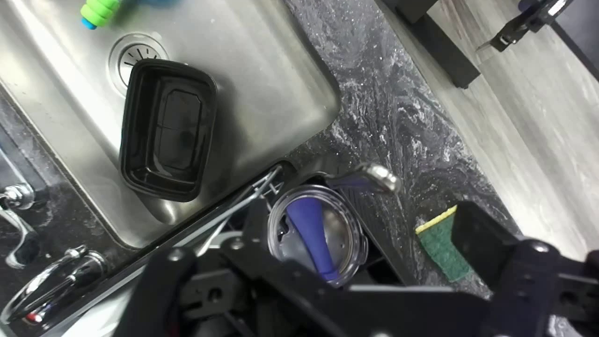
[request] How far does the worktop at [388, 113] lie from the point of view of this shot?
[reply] Close to 42.3 cm.
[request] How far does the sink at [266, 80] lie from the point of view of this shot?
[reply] Close to 57.9 cm.
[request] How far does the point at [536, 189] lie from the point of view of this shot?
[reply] Close to 126.2 cm.
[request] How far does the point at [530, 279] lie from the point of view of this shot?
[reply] Close to 9.1 cm.
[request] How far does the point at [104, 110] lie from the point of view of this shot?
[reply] Close to 61.6 cm.
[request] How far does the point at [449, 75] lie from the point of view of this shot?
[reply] Close to 119.5 cm.
